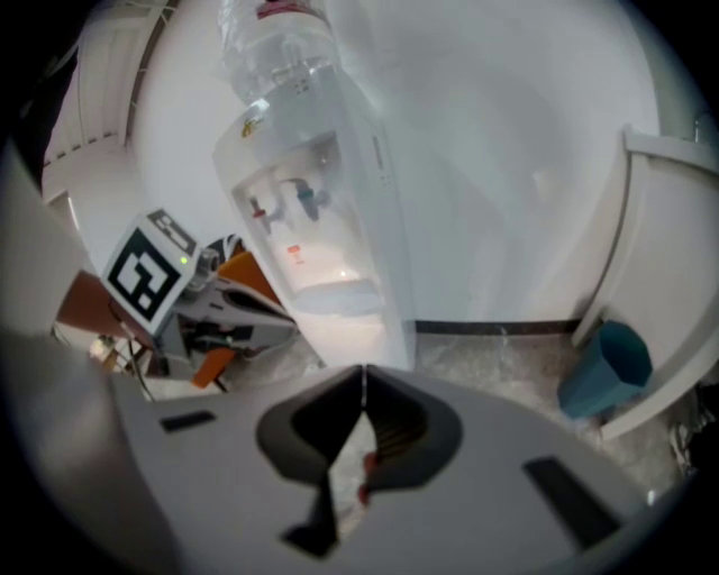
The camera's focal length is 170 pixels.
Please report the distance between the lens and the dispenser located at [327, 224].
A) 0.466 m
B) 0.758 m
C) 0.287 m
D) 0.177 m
C) 0.287 m
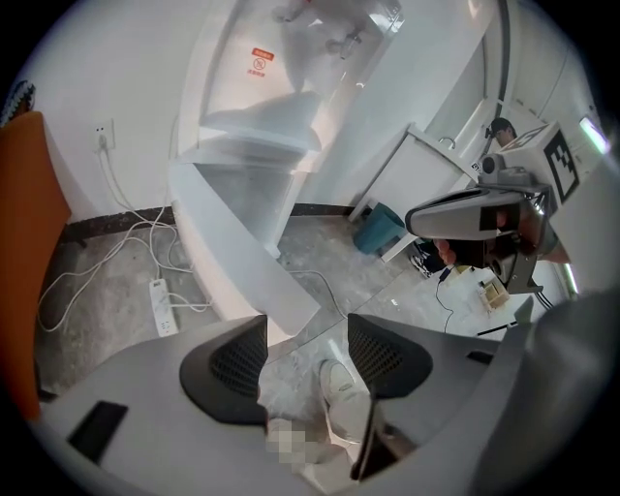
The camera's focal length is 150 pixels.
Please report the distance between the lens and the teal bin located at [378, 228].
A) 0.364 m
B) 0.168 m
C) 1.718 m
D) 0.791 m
D) 0.791 m
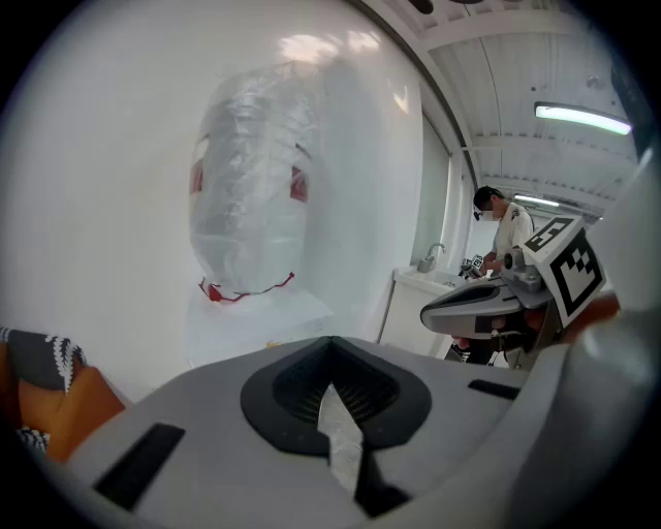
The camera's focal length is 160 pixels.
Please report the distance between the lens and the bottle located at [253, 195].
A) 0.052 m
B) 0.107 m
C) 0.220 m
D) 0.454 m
C) 0.220 m
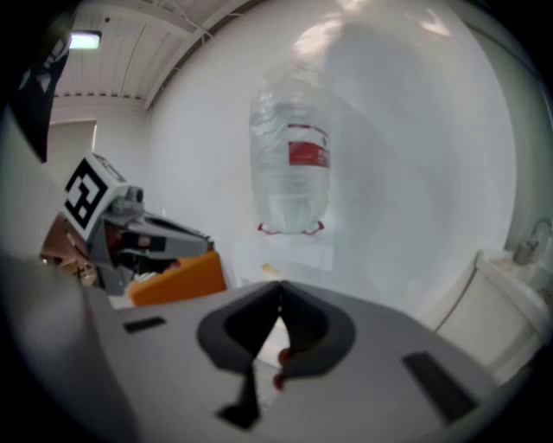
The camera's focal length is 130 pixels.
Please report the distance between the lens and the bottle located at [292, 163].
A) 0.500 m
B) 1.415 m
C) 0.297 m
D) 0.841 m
C) 0.297 m
